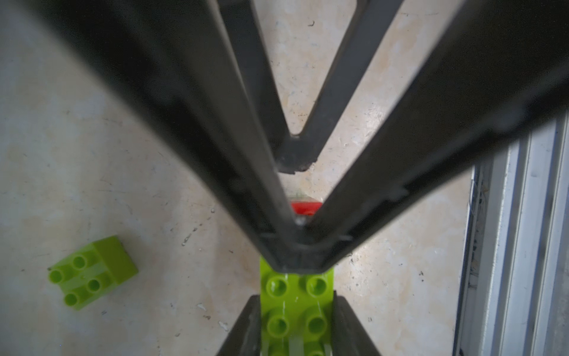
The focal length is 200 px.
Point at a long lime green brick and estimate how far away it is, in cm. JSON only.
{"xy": [93, 270], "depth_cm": 12.4}
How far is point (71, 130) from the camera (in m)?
0.136
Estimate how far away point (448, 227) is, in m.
0.160
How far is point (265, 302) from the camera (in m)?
0.079
